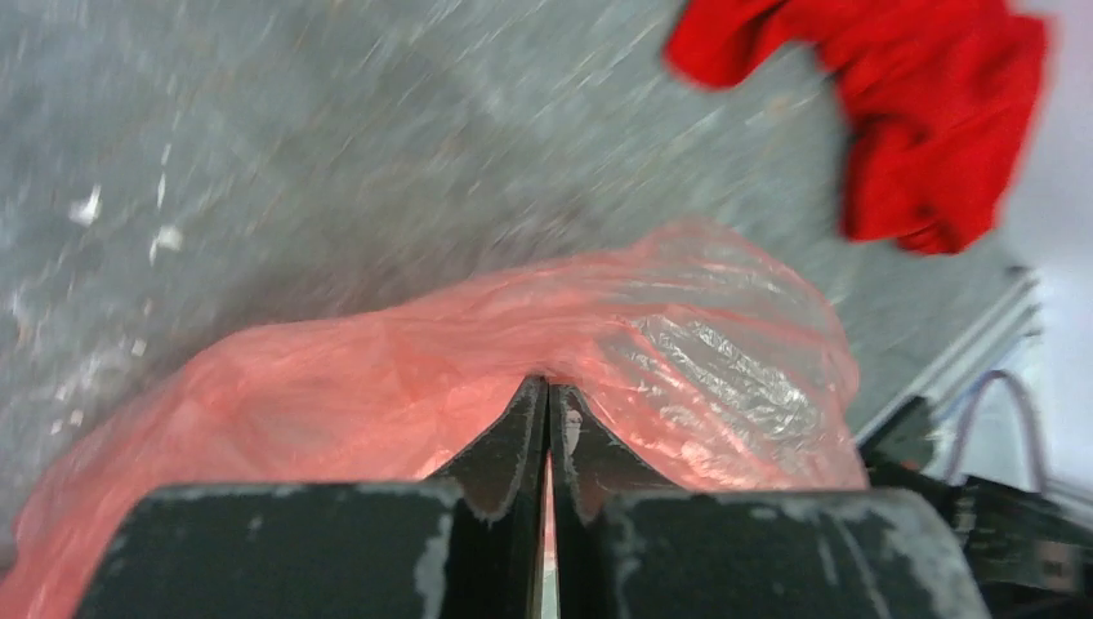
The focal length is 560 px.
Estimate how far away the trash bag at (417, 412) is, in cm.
31.0
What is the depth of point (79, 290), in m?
0.19
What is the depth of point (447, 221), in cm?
25.4
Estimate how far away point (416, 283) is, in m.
0.25
